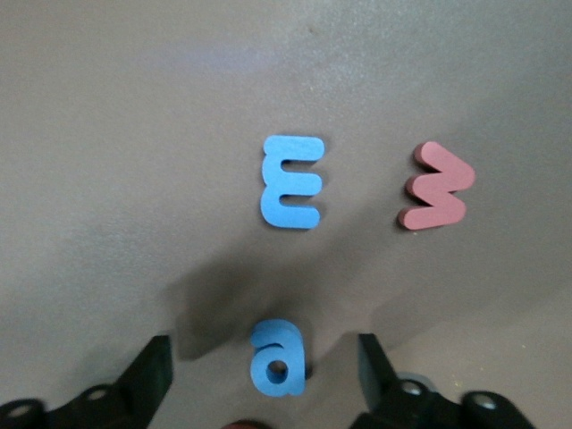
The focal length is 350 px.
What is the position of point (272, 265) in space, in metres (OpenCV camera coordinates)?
(-0.007, 0.022, 0.152)

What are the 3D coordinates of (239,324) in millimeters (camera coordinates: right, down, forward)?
(-22, 49, 156)

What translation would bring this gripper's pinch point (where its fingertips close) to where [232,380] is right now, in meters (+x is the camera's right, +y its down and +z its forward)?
(-0.015, 0.017, -0.003)

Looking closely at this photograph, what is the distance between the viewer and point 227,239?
0.150 metres

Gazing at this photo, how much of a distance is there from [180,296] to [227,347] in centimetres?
3.2

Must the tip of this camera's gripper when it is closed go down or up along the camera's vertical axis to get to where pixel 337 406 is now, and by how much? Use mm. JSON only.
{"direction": "down", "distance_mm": 31}

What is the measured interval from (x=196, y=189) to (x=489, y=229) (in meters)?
0.128

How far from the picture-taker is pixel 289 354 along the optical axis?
150mm

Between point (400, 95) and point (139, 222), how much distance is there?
0.122 meters

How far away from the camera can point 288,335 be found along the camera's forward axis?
149mm

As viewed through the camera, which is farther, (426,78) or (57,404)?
(57,404)

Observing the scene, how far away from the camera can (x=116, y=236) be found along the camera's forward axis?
150mm

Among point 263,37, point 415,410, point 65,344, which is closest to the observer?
point 415,410

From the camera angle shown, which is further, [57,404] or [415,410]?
[57,404]

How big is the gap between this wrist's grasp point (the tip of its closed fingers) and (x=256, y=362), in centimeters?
1.4

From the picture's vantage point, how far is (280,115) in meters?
0.142

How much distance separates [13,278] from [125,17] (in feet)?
0.402

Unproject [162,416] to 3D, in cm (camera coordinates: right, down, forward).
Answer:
(-6.0, 9.5, 16.3)

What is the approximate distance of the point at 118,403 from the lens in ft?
0.334

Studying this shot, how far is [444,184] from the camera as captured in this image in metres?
0.139

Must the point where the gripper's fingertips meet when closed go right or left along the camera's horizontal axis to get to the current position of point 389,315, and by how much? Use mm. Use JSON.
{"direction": "right", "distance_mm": 57}

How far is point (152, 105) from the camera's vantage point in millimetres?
141

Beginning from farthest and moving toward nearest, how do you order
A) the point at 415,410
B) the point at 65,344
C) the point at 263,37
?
the point at 65,344, the point at 263,37, the point at 415,410

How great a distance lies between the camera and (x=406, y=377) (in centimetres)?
16.1

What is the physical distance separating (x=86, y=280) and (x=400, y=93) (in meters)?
0.158

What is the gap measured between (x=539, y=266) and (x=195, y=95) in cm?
16.7

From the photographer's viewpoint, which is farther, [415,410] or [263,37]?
[263,37]
